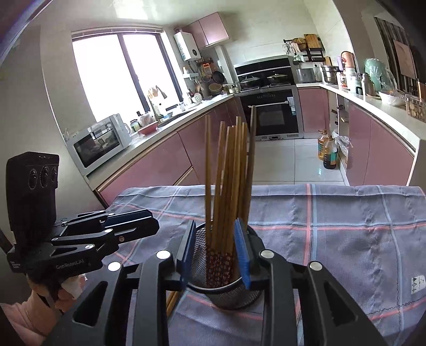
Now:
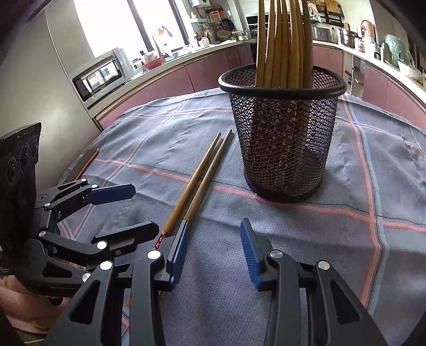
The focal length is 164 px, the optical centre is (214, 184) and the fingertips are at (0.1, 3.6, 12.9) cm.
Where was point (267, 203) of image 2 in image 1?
[219, 309]
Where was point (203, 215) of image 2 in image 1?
[180, 312]
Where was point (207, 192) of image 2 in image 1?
[179, 300]
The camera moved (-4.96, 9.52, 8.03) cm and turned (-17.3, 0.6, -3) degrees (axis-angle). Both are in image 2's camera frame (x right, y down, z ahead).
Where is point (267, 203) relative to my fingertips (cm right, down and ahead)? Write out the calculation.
Same point in image 1: (219, 309)
Lens distortion: significant, but it mostly cancels in the depth
Without the rotation = (219, 309) rotated by (17.3, -0.6, 3) degrees = (212, 244)
Parallax in x = 212 − 267 = -55 px
Pixels from centre = 212 − 214 = -2 px
Depth = (focal length × move right − pixels from centre × move ahead) ÷ parallax = (164 × (-4.96) − (-2) × 8.03) ÷ (-55) = (-813.44 − (-16.06)) ÷ (-55) = -797.38 ÷ (-55) = 14.5 cm
Right of the camera ≈ 4.9 cm
Down from the camera ≈ 1.8 cm
Offset = (right, down, depth) − fingertips = (4.9, 1.8, 14.5) − (0.1, 3.6, 12.9) = (4.8, -1.8, 1.6) cm
Between the fingers? no
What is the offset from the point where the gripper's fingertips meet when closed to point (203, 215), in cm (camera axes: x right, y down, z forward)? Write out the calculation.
Same point in image 1: (180, 312)
Lens distortion: too large to triangulate
Estimated depth ≈ 14.7 cm
Right of the camera = (x − centre x) × depth ÷ focal length = (203 − 214) × 14.7 ÷ 164 = -1.0 cm
Down from the camera = (y − centre y) × depth ÷ focal length = (215 − 184) × 14.7 ÷ 164 = 2.8 cm
Offset = (right, down, depth) − fingertips = (-1.0, 2.8, 14.7) − (0.1, 3.6, 12.9) = (-1.1, -0.8, 1.8) cm
Between the fingers? no
